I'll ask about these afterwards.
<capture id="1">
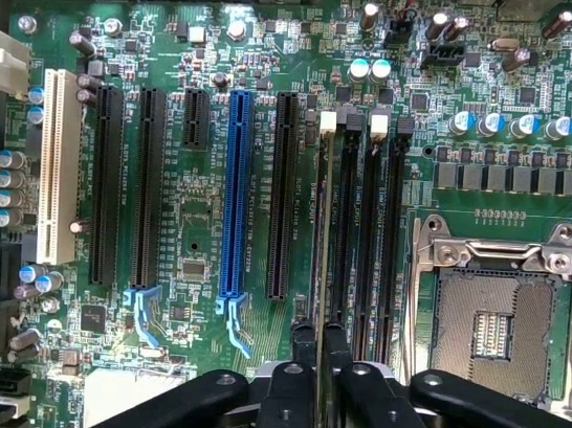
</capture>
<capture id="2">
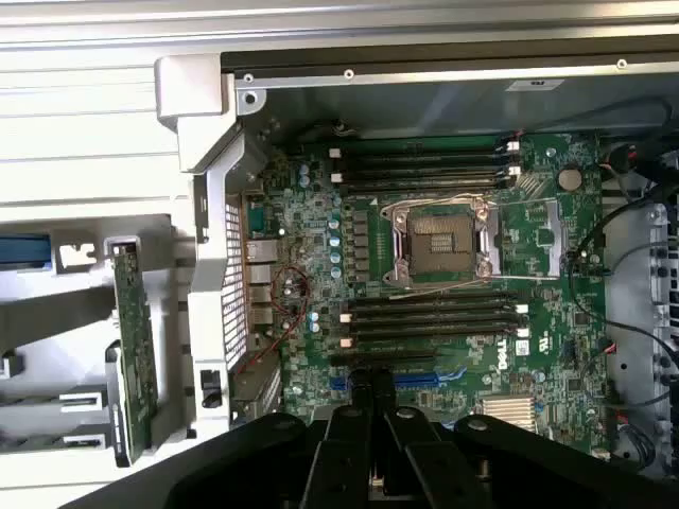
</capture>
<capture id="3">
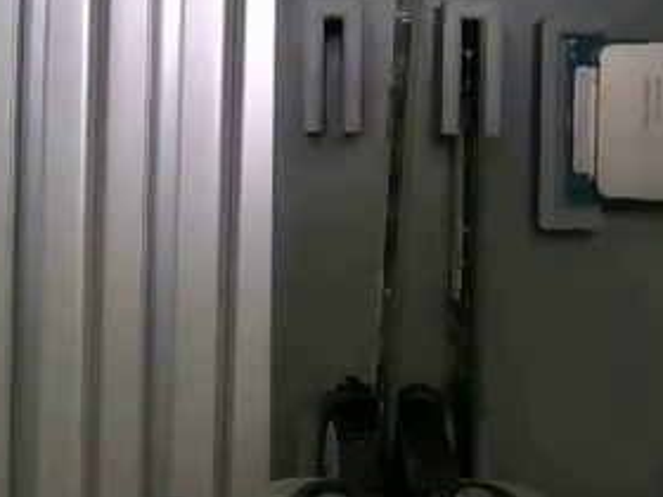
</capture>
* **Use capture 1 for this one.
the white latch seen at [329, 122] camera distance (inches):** 7
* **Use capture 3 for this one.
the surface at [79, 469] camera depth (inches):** 11
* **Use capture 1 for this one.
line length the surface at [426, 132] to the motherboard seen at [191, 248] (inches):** 5
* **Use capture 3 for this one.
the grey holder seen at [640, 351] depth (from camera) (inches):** 11
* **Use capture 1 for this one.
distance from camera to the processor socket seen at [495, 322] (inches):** 7
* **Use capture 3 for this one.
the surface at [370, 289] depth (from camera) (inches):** 11
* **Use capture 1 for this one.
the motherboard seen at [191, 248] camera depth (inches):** 8
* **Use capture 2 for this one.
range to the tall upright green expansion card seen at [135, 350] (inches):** 12
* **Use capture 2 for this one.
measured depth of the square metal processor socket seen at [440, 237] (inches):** 14
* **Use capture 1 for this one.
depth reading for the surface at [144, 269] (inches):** 7
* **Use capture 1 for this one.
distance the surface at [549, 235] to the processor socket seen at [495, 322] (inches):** 2
